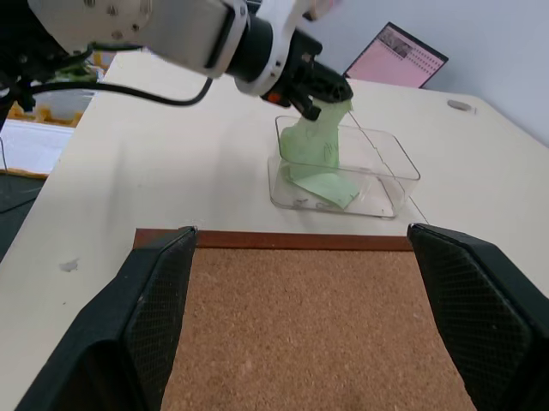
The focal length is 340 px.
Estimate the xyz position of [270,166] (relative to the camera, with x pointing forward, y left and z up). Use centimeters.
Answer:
(39.7, 0.0, 4.6)

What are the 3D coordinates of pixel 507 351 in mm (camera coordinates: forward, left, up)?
(61, -43, -27)

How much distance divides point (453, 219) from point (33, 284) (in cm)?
41.4

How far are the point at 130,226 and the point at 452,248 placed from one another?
0.269 metres

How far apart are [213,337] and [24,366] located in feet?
0.368

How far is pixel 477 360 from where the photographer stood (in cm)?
6.9

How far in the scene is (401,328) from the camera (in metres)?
0.249

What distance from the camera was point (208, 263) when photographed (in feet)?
0.861

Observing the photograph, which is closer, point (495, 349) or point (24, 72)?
point (495, 349)

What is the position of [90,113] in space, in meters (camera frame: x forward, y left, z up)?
(0.411, 0.222, 0.114)

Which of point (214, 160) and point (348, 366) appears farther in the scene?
point (214, 160)

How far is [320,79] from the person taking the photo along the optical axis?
0.923 ft

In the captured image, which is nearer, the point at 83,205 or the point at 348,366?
the point at 348,366

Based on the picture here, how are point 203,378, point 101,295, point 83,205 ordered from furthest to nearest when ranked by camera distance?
point 83,205 > point 203,378 > point 101,295

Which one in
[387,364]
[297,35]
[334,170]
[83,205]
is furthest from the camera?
[334,170]

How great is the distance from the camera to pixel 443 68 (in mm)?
996

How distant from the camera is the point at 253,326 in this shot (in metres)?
0.227

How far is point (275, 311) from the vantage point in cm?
23.9

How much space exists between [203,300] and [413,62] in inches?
39.82

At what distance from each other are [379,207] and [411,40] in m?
0.836

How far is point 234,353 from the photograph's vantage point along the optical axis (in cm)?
21.1

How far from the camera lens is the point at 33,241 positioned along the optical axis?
0.263 meters

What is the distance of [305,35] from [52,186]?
10.37 inches
